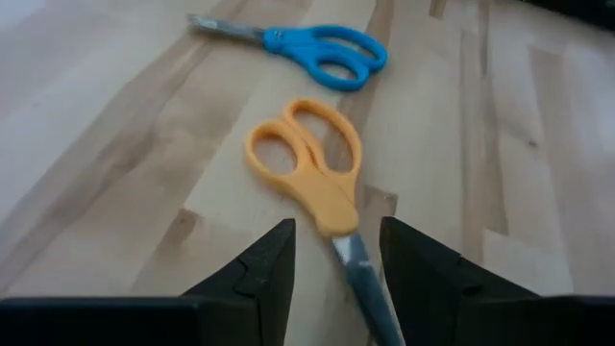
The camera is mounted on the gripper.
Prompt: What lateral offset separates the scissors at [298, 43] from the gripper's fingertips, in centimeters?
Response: Approximately 1.8 cm left.

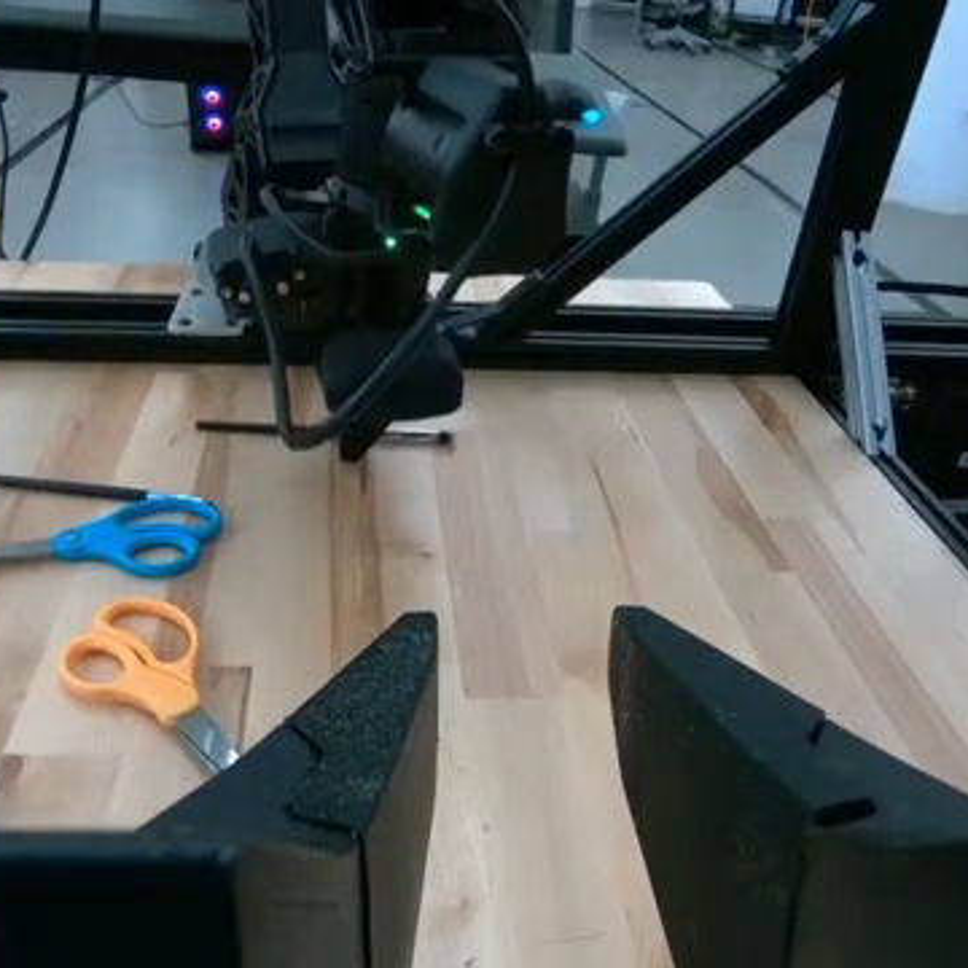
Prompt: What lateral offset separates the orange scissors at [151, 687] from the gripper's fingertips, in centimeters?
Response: Approximately 12.6 cm left.

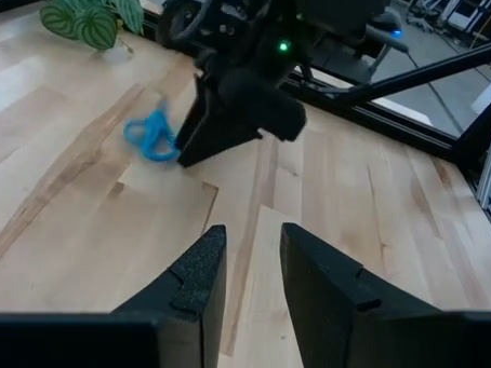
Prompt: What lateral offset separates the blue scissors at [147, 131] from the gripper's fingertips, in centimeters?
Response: Approximately 8.8 cm left.

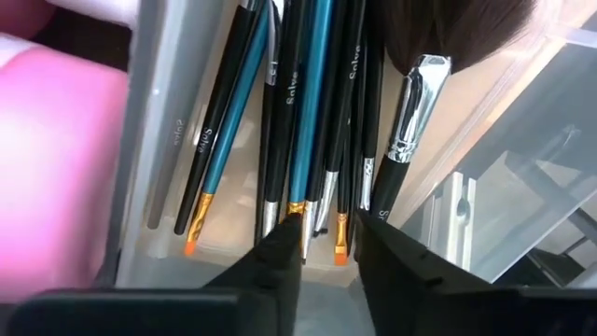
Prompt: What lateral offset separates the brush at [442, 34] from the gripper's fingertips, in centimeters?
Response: Approximately 3.8 cm right.

